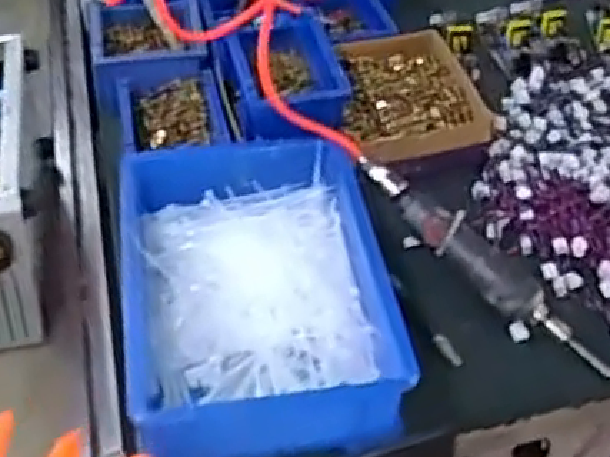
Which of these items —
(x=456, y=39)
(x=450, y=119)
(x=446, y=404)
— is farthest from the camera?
(x=456, y=39)

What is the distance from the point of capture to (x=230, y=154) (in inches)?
33.92

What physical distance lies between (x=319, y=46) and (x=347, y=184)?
6.59 inches

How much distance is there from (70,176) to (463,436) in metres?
0.50

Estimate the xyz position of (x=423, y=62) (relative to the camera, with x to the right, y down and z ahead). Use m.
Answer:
(0.136, -0.190, 1.017)

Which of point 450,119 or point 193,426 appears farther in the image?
point 450,119

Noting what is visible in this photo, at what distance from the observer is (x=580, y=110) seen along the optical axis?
3.320ft

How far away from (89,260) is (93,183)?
11.5 centimetres

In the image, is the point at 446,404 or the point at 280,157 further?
the point at 280,157

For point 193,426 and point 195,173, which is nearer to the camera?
point 193,426

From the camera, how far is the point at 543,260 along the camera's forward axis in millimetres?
855

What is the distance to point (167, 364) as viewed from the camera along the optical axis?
75.3 centimetres

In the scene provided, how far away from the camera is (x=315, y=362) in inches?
29.56

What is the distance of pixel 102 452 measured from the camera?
750 millimetres

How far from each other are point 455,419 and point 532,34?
57.2cm

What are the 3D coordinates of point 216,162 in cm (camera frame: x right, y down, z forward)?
(-8.3, -6.3, 86.2)

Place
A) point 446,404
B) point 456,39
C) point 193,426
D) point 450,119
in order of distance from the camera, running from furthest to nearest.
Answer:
point 456,39, point 450,119, point 446,404, point 193,426

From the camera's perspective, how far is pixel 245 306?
78.3cm

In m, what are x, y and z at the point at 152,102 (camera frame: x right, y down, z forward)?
(-0.165, -0.137, 0.983)

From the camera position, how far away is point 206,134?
36.83 inches

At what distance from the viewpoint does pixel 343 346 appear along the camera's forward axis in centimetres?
74.9

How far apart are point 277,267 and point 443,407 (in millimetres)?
183

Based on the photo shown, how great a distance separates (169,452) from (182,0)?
584mm
